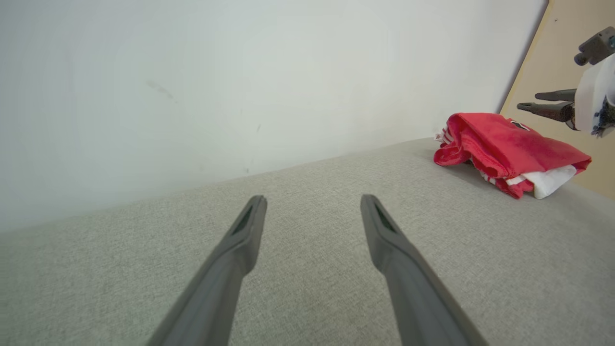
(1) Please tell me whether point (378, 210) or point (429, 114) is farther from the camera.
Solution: Point (429, 114).
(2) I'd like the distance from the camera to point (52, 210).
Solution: Approximately 345 mm.
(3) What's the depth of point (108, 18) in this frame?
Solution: Approximately 293 mm.
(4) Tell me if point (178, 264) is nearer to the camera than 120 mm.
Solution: No.
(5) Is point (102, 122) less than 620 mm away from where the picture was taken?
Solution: Yes.
